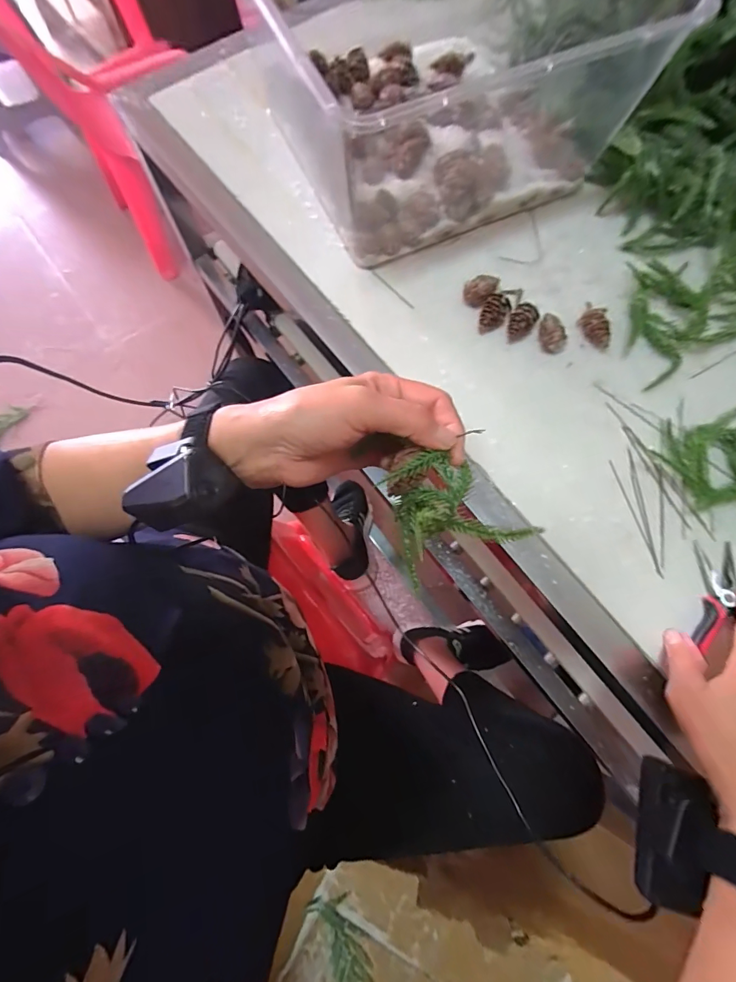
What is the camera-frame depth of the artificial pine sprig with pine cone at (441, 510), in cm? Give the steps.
Edges: (412, 581), (542, 530)
True size across the view ≈ 8.5 cm
Size in pixels = √((542 - 412)² + (581 - 530)²) = 140 px
Focal length ≈ 420 px
Distance from the camera = focal length × true size / size in pixels = 420 × 8.5 / 140 = 25.5 cm
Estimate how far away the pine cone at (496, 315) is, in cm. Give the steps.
Edges: (504, 292), (482, 334)
True size across the view ≈ 4.3 cm
Size in pixels = √((504 - 482)² + (334 - 292)²) = 47 px
Distance from the camera = focal length × true size / size in pixels = 420 × 4.3 / 47 = 38.4 cm
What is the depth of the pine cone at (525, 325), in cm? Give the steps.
Edges: (532, 303), (508, 343)
True size across the view ≈ 4.1 cm
Size in pixels = √((532 - 508)² + (343 - 303)²) = 47 px
Distance from the camera = focal length × true size / size in pixels = 420 × 4.1 / 47 = 36.6 cm
